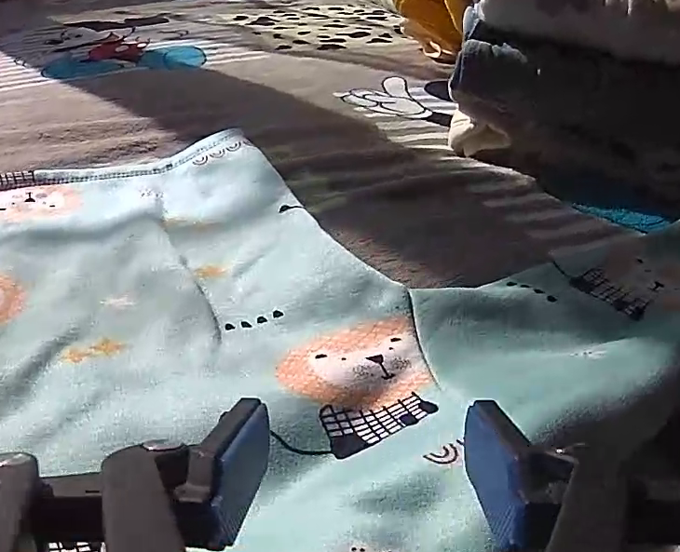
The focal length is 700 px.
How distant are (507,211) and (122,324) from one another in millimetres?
241

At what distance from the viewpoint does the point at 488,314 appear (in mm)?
292

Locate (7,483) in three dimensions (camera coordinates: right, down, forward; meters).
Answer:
(-0.044, 0.028, 0.082)

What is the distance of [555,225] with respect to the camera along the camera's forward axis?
40.5 centimetres

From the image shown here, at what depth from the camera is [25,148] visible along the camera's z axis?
0.47 metres

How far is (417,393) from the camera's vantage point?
0.26 meters

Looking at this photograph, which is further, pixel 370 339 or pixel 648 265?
pixel 648 265

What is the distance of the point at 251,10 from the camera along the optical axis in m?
1.00

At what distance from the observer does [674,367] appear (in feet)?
0.88

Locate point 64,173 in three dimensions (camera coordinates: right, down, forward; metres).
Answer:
(-0.178, -0.065, 0.420)

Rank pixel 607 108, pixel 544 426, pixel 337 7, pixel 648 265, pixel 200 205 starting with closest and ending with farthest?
pixel 544 426 → pixel 648 265 → pixel 200 205 → pixel 607 108 → pixel 337 7

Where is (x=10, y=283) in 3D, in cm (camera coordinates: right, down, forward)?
(-15.9, 0.4, 31.0)

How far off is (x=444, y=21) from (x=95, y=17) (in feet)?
1.89

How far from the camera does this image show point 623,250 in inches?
14.17

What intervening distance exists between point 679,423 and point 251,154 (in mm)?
290

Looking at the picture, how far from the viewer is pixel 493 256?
37.0cm

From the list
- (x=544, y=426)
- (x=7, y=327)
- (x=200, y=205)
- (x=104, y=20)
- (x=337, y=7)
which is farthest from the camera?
(x=337, y=7)

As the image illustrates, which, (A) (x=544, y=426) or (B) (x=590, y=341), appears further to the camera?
(B) (x=590, y=341)

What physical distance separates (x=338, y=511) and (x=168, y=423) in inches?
2.78

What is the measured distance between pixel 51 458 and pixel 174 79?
49.2 cm

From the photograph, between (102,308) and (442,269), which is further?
(442,269)

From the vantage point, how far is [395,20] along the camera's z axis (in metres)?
0.94
